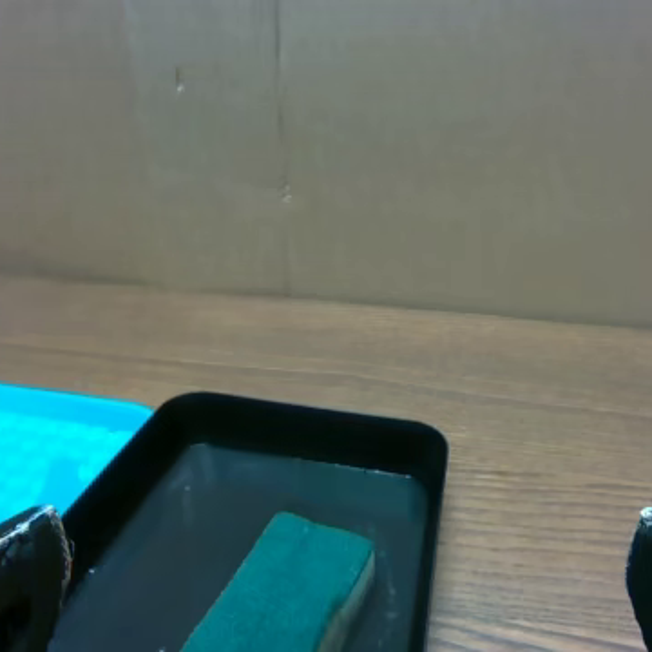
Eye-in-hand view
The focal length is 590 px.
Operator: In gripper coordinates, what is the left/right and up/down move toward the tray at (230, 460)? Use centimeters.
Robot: 8 centimeters to the left, 17 centimeters down
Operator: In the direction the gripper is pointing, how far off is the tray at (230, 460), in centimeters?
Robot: about 25 centimeters
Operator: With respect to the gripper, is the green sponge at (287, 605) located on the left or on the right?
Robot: left
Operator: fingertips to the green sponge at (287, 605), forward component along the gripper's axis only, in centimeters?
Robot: about 11 centimeters
